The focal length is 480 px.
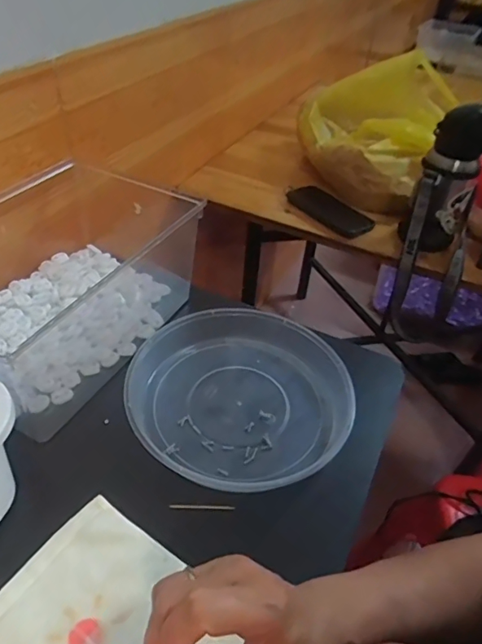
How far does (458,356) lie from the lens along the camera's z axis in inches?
68.68

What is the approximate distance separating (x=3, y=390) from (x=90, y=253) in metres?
0.34

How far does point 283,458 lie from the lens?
48.8 centimetres

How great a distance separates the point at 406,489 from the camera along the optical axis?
147.6cm

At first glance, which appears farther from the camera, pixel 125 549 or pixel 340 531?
pixel 340 531

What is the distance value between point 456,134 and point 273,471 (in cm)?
61.0

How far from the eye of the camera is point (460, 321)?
1.79 m

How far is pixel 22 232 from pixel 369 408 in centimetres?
48.8

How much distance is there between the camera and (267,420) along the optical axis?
51.7 centimetres

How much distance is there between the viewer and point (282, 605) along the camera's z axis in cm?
26.3

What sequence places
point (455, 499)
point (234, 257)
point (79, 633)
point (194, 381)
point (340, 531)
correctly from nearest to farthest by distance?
point (79, 633) < point (340, 531) < point (194, 381) < point (455, 499) < point (234, 257)

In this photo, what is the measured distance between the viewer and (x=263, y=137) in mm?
1141

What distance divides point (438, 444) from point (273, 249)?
881 mm

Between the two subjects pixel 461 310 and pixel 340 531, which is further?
pixel 461 310

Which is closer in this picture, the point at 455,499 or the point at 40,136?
the point at 40,136

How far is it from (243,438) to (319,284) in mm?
1394

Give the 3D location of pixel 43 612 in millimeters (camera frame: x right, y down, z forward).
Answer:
(-150, 221, 366)

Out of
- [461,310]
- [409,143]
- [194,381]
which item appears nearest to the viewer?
[194,381]

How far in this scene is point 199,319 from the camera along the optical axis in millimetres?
587

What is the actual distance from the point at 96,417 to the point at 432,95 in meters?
1.08

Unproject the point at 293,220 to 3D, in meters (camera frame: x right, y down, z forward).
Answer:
(0.095, -0.183, 0.872)

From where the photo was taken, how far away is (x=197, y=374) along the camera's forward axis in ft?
1.85

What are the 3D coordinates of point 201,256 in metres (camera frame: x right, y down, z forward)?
(-0.111, -0.183, 1.348)
